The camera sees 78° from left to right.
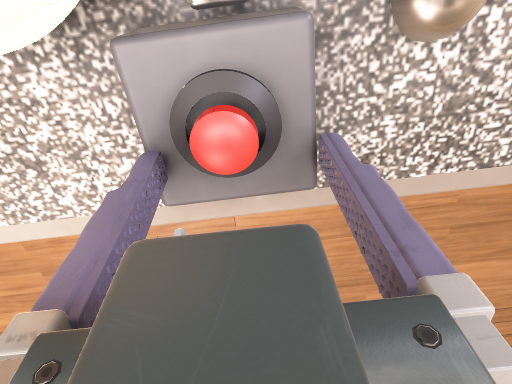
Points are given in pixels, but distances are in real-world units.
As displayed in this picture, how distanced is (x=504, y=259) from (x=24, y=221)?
6.347 feet

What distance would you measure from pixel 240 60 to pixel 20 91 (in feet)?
0.453

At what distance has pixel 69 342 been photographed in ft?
0.200

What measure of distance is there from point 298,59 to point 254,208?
120 millimetres

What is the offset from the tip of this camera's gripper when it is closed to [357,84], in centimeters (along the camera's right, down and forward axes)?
(6.8, -4.6, 2.2)

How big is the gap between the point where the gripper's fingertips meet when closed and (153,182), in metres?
0.047

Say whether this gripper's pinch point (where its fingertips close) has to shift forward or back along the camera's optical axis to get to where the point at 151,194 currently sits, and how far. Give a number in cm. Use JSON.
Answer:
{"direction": "back", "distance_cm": 2.7}

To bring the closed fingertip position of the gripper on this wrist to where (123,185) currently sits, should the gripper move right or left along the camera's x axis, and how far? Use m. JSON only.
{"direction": "left", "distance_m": 0.048}

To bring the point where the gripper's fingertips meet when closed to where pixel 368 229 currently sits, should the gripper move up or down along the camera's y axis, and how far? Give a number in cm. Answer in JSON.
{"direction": "down", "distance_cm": 3.1}

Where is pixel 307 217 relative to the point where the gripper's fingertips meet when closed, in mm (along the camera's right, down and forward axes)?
(230, 129, 1208)

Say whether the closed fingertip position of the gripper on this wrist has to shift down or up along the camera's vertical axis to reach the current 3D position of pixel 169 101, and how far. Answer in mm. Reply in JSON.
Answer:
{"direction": "up", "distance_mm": 24}

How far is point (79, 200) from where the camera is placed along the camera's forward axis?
0.228 m

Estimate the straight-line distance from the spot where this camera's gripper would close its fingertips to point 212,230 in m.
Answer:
1.257

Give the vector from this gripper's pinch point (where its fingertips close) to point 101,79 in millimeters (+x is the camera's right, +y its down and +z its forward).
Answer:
(-82, -46, 16)

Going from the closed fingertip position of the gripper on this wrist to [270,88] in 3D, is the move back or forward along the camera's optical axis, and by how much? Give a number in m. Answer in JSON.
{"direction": "back", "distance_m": 0.019}

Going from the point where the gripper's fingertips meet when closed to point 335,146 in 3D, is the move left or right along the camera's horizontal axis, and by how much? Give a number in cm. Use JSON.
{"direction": "right", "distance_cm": 4.4}

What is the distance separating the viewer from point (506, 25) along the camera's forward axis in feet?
0.575

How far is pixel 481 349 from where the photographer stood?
6.4cm

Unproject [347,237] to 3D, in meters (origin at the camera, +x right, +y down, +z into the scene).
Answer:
(0.415, 0.206, 1.444)

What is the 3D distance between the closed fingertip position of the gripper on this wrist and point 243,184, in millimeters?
17
